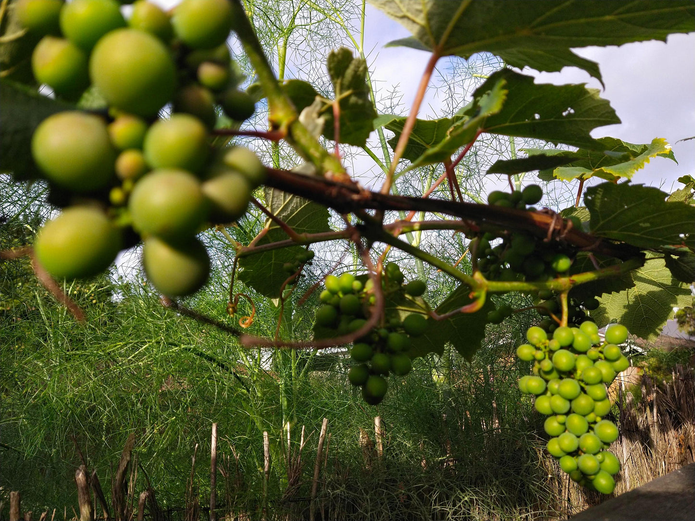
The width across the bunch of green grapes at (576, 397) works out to 7.8 cm.
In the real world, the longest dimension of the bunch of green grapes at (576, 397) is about 12.9 cm.
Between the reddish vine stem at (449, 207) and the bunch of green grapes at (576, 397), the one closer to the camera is the reddish vine stem.
